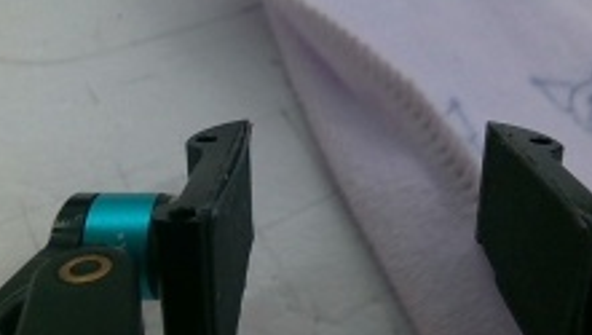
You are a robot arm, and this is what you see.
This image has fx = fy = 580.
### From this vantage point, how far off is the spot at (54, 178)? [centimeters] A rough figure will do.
12 centimeters

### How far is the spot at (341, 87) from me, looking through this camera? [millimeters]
124 millimeters

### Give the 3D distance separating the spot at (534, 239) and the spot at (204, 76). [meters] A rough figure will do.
0.08 meters

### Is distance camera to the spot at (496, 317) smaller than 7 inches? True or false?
True

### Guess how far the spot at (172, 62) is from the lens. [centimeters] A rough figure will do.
14 centimeters

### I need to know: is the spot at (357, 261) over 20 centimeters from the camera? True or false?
False

